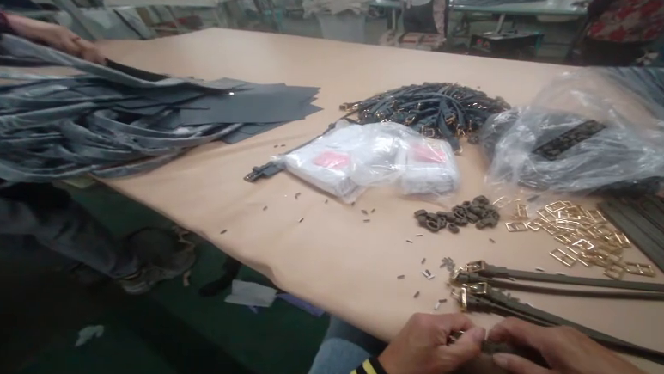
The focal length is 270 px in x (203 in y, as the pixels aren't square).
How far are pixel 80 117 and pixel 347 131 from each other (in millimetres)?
536

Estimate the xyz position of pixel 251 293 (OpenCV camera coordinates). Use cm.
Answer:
(-30.1, 54.7, 113.1)

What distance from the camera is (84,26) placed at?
3809mm

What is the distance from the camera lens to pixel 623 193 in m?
0.368

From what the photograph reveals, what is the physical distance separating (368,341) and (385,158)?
0.344m

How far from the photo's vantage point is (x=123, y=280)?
1207 millimetres

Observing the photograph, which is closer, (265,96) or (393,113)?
(393,113)

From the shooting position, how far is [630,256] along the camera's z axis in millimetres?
299

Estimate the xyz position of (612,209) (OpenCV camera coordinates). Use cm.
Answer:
(44.0, 4.5, 35.8)

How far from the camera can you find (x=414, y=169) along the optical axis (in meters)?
0.437

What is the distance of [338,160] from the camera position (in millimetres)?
488

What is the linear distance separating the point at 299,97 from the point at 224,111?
0.216m

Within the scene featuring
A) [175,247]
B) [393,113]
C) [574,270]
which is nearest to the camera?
[574,270]

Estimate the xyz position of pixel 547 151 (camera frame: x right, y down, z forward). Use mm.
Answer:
(402, -90, 447)

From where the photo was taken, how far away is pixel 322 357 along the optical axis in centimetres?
34.6

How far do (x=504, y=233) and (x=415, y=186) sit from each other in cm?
16.2

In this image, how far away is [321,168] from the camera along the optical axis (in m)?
0.481

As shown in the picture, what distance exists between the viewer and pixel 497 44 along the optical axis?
1779 mm

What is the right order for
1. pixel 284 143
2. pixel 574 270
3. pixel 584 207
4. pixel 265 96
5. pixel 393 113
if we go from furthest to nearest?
pixel 265 96
pixel 284 143
pixel 393 113
pixel 584 207
pixel 574 270

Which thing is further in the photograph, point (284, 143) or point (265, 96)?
point (265, 96)

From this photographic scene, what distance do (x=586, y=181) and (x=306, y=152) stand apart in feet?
1.545

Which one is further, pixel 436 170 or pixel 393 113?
pixel 393 113

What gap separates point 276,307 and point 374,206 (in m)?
0.860
